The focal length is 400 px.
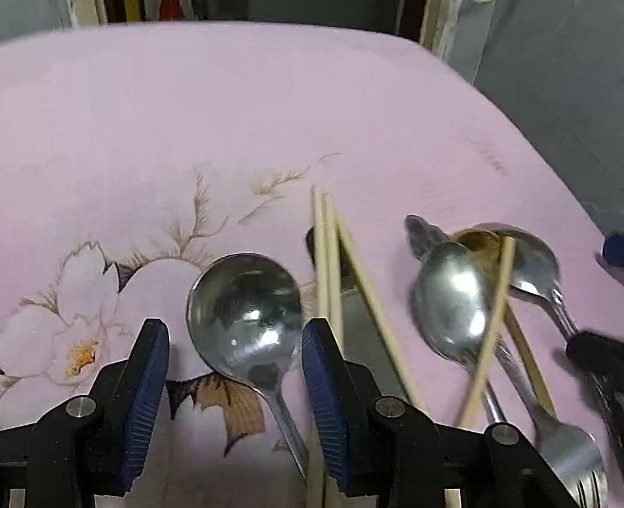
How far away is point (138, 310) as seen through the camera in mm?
140

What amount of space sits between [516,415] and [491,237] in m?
0.087

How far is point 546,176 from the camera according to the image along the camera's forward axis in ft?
0.759

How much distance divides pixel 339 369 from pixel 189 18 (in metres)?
1.664

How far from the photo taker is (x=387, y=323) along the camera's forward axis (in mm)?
152

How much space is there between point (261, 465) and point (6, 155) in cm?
21.2

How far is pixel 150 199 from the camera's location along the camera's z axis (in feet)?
0.572

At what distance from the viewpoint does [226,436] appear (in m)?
0.120

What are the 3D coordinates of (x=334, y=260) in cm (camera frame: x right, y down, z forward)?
(0.9, 0.3, 16.8)

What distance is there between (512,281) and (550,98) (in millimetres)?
706

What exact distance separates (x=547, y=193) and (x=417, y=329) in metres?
0.139

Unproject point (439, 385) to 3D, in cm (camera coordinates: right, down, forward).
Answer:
(4.9, 4.9, 14.0)

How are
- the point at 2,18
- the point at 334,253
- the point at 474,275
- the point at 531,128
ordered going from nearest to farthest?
the point at 474,275, the point at 334,253, the point at 2,18, the point at 531,128

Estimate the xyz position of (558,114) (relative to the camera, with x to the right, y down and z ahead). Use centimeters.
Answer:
(50.4, -25.5, 65.4)

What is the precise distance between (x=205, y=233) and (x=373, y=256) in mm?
73

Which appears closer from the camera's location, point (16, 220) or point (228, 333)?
point (228, 333)

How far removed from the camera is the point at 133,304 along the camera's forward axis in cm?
14.1

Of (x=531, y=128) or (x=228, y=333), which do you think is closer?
(x=228, y=333)

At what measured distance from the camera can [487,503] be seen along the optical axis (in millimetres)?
61

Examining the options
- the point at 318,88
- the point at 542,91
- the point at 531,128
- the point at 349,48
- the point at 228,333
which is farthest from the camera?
the point at 531,128

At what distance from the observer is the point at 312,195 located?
0.191m

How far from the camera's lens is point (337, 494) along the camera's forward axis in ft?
0.375
